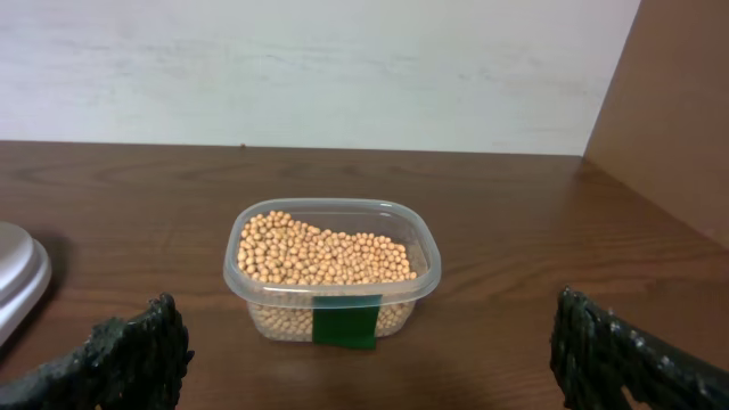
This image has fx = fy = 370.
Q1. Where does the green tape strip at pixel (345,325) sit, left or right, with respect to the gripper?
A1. left

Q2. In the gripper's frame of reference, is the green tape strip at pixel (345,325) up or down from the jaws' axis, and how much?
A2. 12.0cm down

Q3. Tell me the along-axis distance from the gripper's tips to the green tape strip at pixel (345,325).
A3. ~13.5cm

